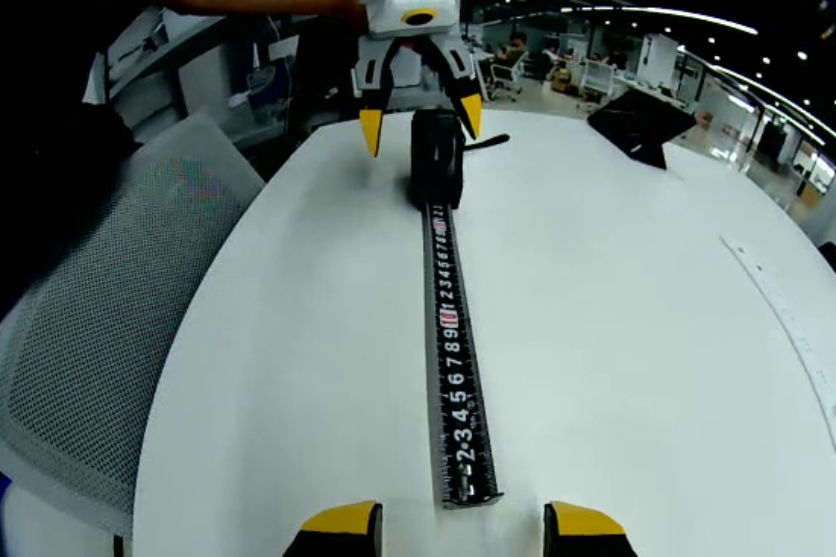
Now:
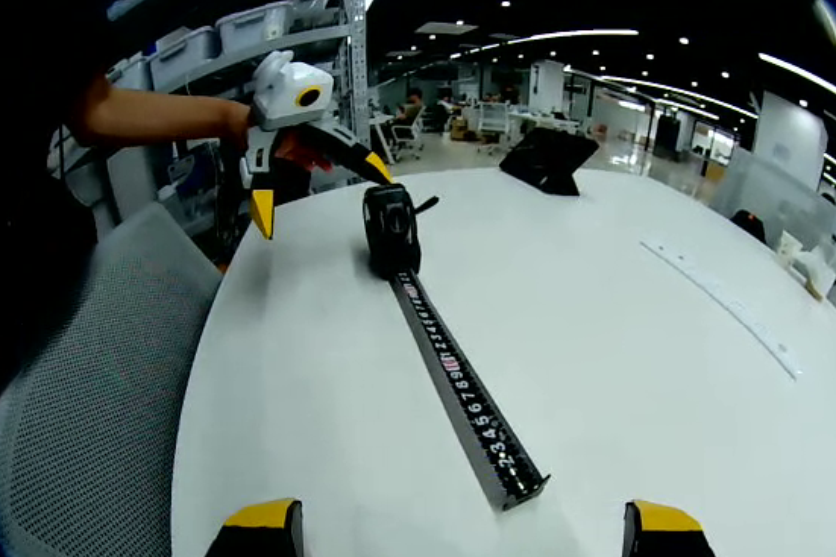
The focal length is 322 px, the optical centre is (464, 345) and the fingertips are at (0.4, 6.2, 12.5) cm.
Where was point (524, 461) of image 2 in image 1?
[485, 462]
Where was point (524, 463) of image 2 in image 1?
[484, 465]
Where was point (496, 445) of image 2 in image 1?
[462, 432]
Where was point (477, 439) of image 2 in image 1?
[441, 418]
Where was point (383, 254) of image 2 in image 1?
[422, 182]
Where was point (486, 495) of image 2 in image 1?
[433, 487]
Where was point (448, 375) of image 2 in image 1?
[440, 332]
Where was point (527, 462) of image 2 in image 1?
[488, 464]
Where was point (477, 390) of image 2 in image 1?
[466, 358]
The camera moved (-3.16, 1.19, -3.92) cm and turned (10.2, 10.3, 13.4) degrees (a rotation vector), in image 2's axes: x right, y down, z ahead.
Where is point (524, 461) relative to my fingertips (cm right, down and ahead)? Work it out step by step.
In image 1: (485, 462)
Lens distortion: small
With the camera's turn undone = (485, 462) rotated by (-10.2, -10.3, -13.4) degrees = (463, 529)
Disparity in y = 529 - 461 = 68 px
Pixels from centre = 529 - 345 = 184 px
Depth = (focal length * move down - pixels from centre * move ahead) / disparity = (322 * 1.19 - 184 * (-3.92)) / 68 = (383.18 - (-721.28)) / 68 = 1104.46 / 68 = 16.2 cm
Right of the camera ≈ 3.2 cm
Down from the camera ≈ 6.2 cm
Offset = (right, down, depth) - fingertips = (3.2, 6.2, 16.2) - (0.4, 6.2, 12.5) = (2.8, 0.0, 3.7) cm
Between the fingers? no
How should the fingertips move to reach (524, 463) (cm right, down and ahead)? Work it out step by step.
In image 1: (484, 465)
Lens distortion: small
With the camera's turn undone = (484, 465) rotated by (-10.2, -10.3, -13.4) degrees = (462, 533)
Disparity in y = 533 - 463 = 70 px
Pixels from centre = 533 - 345 = 188 px
Depth = (focal length * move down - pixels from centre * move ahead) / disparity = (322 * 1.19 - 188 * (-3.92)) / 70 = (383.18 - (-736.96)) / 70 = 1120.14 / 70 = 16.0 cm
Right of the camera ≈ 3.1 cm
Down from the camera ≈ 6.2 cm
Offset = (right, down, depth) - fingertips = (3.1, 6.2, 16.0) - (0.4, 6.2, 12.5) = (2.7, 0.0, 3.5) cm
Between the fingers? no
